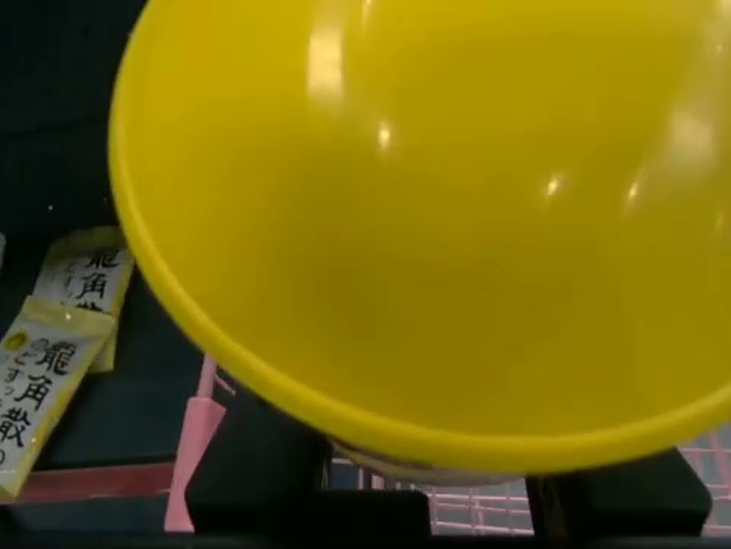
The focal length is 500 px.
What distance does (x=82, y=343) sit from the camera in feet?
1.754

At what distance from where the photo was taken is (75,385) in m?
0.513

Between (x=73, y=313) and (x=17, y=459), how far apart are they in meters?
0.156

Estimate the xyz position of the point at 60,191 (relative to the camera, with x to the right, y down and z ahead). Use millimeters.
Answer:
(-352, -96, 582)

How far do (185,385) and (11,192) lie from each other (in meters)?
0.316

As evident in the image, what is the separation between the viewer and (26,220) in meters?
0.626

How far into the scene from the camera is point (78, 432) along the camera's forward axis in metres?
0.509

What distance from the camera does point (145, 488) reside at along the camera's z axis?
19.64 inches

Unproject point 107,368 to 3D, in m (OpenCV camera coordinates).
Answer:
(-0.275, 0.100, 0.537)

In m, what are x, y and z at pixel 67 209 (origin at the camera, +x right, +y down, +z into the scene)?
(-0.358, -0.078, 0.608)

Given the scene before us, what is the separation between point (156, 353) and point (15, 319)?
0.588ft

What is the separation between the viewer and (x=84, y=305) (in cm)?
56.6

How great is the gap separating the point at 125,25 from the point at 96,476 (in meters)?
0.417

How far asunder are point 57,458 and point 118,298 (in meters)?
0.171

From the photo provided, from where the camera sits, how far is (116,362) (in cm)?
54.2

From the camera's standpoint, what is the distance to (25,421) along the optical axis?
496 millimetres

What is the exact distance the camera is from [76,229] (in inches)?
25.07
